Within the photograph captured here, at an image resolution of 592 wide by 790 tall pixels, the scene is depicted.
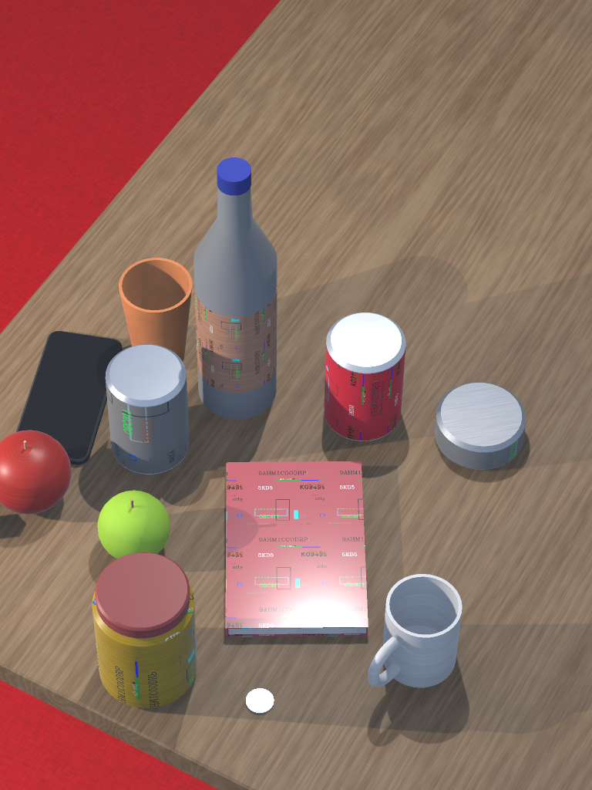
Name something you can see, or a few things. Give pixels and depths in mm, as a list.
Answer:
- cup (157, 303): 2198 mm
- mug (418, 633): 2014 mm

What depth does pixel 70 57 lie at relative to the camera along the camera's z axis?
11.318ft

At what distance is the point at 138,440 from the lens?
2084mm

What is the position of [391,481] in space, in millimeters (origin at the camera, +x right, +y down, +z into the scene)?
(90, 82, 2125)

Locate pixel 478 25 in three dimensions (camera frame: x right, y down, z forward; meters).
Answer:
(0.204, -0.413, 2.527)

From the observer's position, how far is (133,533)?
202.0cm

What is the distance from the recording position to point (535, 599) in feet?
6.703

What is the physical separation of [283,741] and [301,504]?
243mm

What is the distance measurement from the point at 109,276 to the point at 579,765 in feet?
2.320

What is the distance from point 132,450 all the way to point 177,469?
0.056 metres

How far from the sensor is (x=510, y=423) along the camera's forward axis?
2.125 m

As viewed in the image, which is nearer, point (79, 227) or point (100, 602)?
point (100, 602)

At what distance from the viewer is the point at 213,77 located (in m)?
3.425

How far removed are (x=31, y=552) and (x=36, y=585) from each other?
36 millimetres

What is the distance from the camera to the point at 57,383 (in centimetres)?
218.6

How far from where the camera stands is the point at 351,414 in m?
2.121

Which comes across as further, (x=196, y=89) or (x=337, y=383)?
(x=196, y=89)

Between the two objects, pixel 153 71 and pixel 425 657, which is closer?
pixel 425 657
